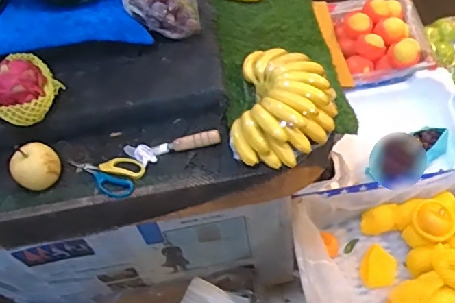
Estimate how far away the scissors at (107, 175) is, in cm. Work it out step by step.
Opposite edges: (76, 171), (145, 165)
Physical size across the line of sight ~ 12.3 cm
Size in pixels = sqrt((145 - 76)**2 + (171 - 165)**2) = 69 px
Focal length ~ 500 px
Distance from the camera = focal length * physical size / size in pixels = 500 * 12.3 / 69 = 89.1 cm
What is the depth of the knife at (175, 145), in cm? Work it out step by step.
Opposite edges: (127, 154), (220, 137)
Physical size across the line of sight ~ 17.3 cm
Size in pixels = sqrt((220 - 127)**2 + (154 - 137)**2) = 95 px
Distance from the camera = focal length * physical size / size in pixels = 500 * 17.3 / 95 = 91.1 cm
